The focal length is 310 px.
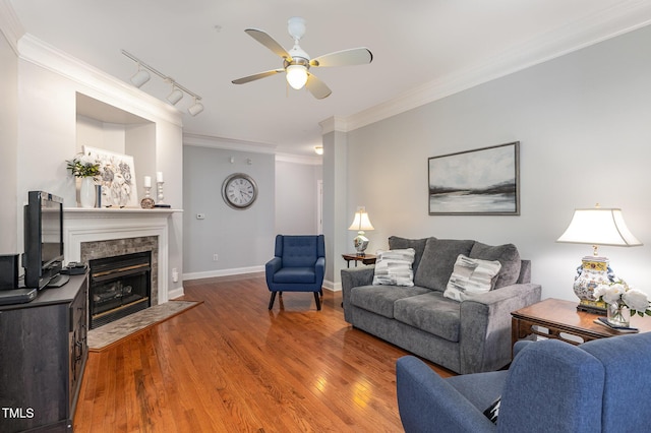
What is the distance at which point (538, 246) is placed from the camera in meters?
2.76

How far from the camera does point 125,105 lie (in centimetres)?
378

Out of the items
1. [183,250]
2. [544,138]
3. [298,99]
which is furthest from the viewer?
[183,250]

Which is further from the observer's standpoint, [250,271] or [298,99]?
[250,271]

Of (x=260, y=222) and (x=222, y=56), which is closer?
(x=222, y=56)

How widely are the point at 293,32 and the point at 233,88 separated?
1.69 m

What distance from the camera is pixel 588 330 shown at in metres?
1.80

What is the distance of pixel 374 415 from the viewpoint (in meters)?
1.92

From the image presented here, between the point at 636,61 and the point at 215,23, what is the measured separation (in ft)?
10.2

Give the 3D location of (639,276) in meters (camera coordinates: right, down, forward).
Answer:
(2.24, 0.43, 2.25)

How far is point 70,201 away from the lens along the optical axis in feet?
10.4

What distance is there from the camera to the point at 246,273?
6.44 m

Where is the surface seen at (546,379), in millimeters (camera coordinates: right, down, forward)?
(506, 373, 720)

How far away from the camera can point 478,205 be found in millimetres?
3223

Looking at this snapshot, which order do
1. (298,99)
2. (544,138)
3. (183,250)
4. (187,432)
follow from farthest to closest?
1. (183,250)
2. (298,99)
3. (544,138)
4. (187,432)

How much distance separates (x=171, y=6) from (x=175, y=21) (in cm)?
19

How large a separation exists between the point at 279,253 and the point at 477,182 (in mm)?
2766

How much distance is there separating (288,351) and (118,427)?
1326mm

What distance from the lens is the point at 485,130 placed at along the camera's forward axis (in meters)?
3.16

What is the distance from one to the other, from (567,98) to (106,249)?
4.70 metres

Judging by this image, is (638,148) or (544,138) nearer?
(638,148)

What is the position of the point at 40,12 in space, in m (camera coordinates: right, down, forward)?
(-2.11, -1.51, 2.33)

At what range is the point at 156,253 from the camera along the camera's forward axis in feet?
13.8
